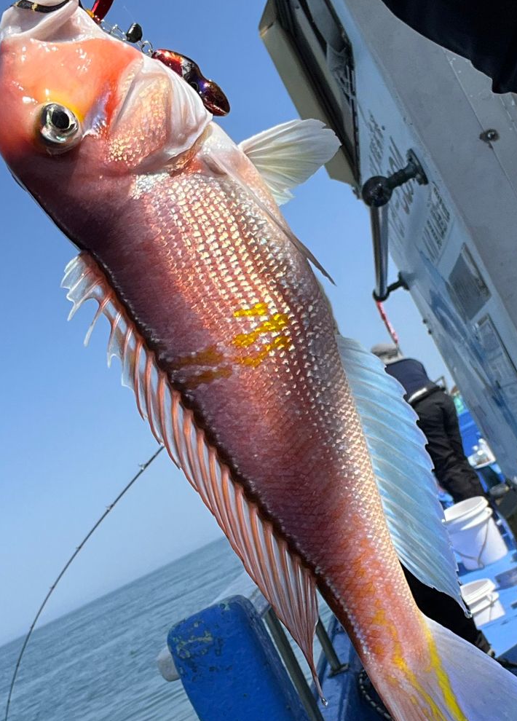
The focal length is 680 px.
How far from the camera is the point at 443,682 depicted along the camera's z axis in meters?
1.04

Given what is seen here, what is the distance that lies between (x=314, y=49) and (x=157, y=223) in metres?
3.91

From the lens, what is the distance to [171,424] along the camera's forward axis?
1064mm

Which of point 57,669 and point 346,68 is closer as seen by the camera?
point 346,68

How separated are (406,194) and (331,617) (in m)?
4.56

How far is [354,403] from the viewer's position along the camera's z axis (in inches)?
44.6

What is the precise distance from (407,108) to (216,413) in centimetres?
186

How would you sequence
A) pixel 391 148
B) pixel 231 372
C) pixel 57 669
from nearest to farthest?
pixel 231 372 < pixel 391 148 < pixel 57 669

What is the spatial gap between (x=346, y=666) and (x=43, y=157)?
13.0ft

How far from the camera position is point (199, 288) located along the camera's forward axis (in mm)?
1054

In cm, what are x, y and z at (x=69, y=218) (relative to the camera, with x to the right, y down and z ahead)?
(-30, -22, 109)

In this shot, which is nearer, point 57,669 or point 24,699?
point 24,699

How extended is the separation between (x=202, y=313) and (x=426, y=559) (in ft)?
1.77

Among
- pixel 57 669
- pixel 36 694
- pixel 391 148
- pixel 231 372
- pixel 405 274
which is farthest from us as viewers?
pixel 57 669

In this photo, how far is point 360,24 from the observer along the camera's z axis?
2638 mm

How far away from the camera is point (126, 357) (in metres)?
1.08

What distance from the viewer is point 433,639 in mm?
1095

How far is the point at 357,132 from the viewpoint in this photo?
171 inches

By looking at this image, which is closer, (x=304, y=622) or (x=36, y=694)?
(x=304, y=622)

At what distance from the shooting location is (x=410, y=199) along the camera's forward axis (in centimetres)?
339

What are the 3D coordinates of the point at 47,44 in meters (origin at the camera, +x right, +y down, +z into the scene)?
(-0.34, -0.51, 1.12)

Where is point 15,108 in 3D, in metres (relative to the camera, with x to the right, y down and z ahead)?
(-0.38, -0.40, 1.09)

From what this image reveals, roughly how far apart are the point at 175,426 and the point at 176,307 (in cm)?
19
